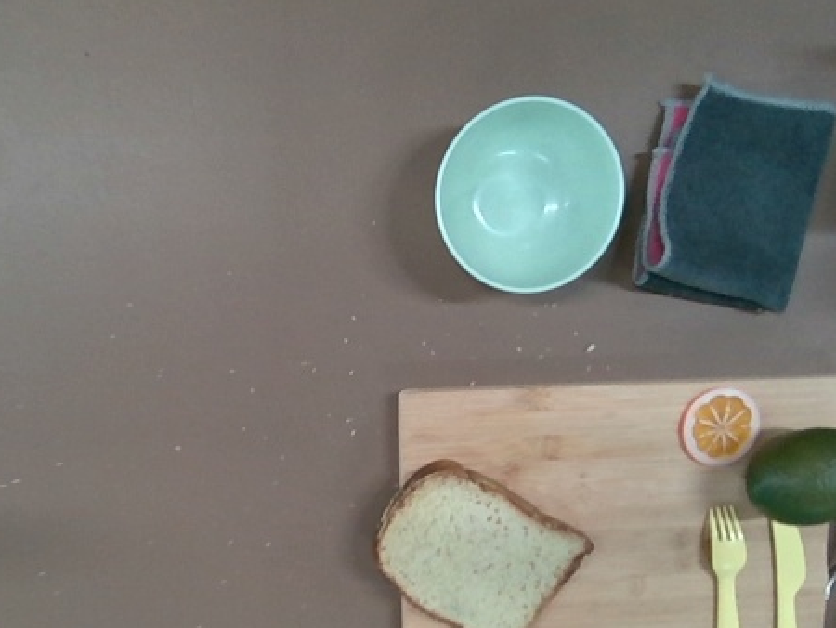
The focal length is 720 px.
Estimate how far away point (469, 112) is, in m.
0.492
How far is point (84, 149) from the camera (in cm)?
49.5
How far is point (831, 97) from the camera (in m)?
0.492
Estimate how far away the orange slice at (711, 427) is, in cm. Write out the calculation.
Physical span ≈ 5.8 cm
Endpoints: (680, 427), (758, 427)
Apparent span = 758 - 680 = 78 px
Distance from the camera = focal length * physical span / apparent span = 720 * 5.8 / 78 = 53.5 cm
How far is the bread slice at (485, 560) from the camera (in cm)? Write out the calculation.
Physical span ≈ 13.9 cm
Endpoints: (393, 501), (546, 599)
Apparent span = sqrt((546 - 393)^2 + (599 - 501)^2) = 182 px
Distance from the camera = focal length * physical span / apparent span = 720 * 13.9 / 182 = 55.0 cm
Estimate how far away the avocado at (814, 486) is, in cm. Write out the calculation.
Physical span ≈ 6.4 cm
Endpoints: (814, 428), (814, 523)
Apparent span = 523 - 428 = 95 px
Distance from the camera = focal length * physical span / apparent span = 720 * 6.4 / 95 = 48.5 cm
